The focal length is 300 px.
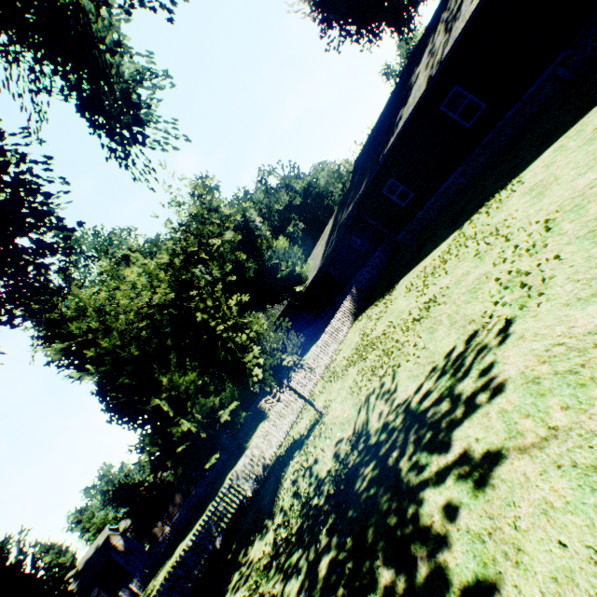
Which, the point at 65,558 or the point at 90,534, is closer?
the point at 90,534

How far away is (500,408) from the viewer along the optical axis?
4.18 meters

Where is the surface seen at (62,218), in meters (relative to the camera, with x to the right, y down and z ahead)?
(-8.08, -2.72, 10.20)

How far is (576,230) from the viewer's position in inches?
206

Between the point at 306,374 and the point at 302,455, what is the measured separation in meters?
7.55

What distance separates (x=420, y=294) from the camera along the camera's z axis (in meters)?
10.9

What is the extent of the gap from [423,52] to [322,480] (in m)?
19.1

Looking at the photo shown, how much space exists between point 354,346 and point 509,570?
40.0 feet

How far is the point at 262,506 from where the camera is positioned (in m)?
11.1

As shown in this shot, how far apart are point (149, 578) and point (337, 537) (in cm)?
3062

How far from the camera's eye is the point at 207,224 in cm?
3186

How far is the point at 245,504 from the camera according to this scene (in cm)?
1333

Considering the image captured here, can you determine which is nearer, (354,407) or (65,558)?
(354,407)

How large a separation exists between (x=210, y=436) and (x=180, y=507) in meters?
16.2

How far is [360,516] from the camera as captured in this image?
5617 mm

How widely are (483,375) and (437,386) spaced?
1301 mm

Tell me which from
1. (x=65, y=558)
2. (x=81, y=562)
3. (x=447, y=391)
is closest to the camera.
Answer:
(x=447, y=391)

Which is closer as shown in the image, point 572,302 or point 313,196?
point 572,302

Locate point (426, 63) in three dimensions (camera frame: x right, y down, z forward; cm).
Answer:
(574, -1050, 1336)

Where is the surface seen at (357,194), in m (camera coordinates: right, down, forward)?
(3.52, -6.17, 17.72)

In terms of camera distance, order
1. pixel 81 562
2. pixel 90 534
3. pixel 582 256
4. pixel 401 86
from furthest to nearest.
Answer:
pixel 90 534 > pixel 81 562 > pixel 401 86 > pixel 582 256

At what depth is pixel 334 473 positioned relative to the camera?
7.97 metres

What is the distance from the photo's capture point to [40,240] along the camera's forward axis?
10.4 metres
